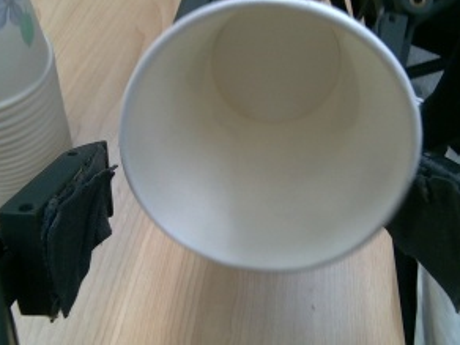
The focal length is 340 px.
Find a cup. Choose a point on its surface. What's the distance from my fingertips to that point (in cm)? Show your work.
Where the fingertips would meet: pixel (240, 178), depth ≈ 11.4 cm
Cup: pixel (271, 139), depth ≈ 13.5 cm
Forward = object depth − fingertip depth = 13.5 − 11.4 = 2.1 cm
Right of the fingertips ≈ 1.4 cm
Down from the fingertips ≈ -1.4 cm
Distance = √(forward² + right² + down²) = √(2.1² + 1.4² + (-1.4)²) = 2.9 cm
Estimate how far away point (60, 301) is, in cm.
7.5
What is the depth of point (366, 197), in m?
0.09
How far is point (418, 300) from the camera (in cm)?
23.4
